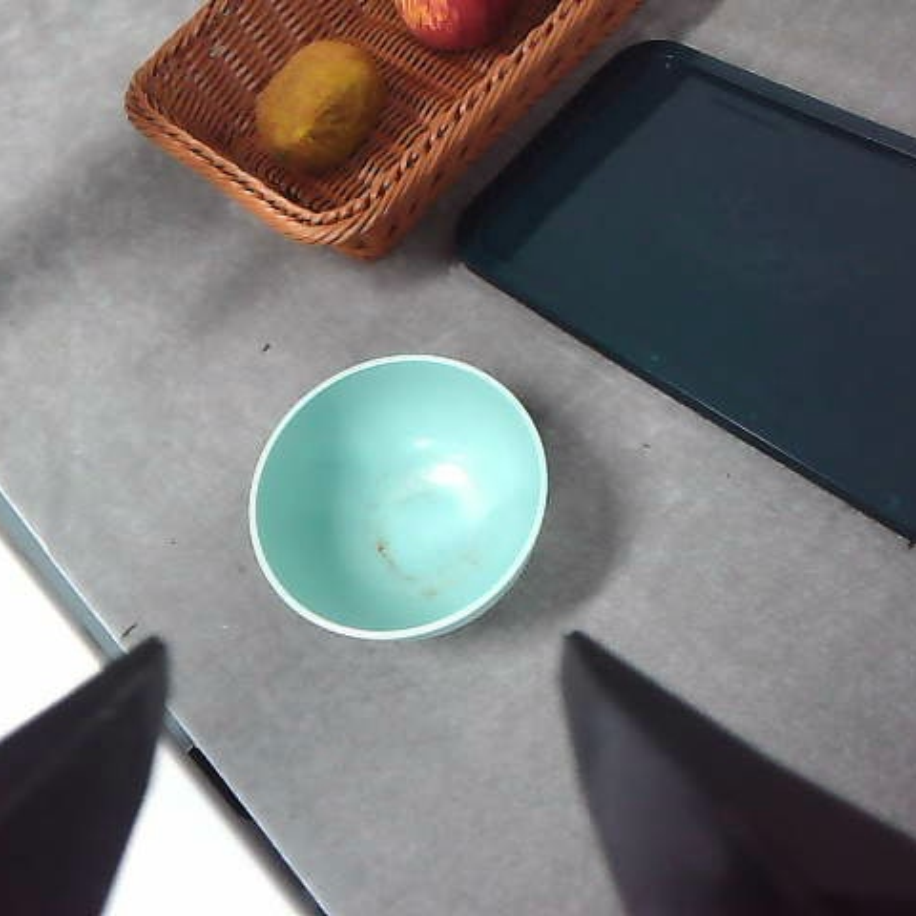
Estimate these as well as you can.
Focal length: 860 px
Input: Suppose a toy car drives from the dark tray at (737, 237) straight to the photo's left side. Does it have to cross the middle of the photo?
Output: Yes.
Input: After spinning the image a full circle, would the dark tray at (737, 237) lie left or right of centre?
Output: Right.
